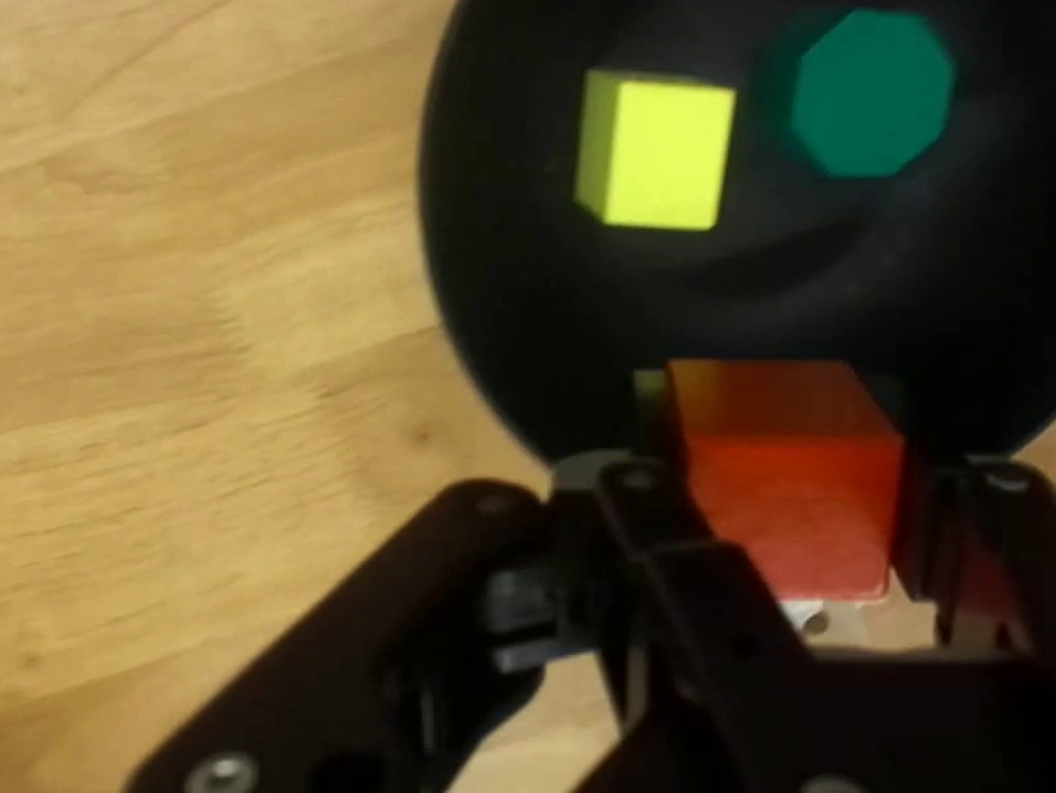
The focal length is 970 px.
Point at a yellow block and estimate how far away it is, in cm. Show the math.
Pixel: (653, 119)
Endpoints: (643, 226), (662, 78)
Size in the image = sqrt((662 - 643)^2 + (226 - 78)^2) = 149 px
Real size ≈ 3.6 cm
Distance = focal length * real size / size in the image = 970 * 3.6 / 149 = 23.4 cm
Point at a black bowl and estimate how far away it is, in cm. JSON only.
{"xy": [957, 274], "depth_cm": 25.1}
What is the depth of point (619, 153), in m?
0.234
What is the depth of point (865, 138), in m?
0.227
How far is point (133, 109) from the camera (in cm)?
24.9
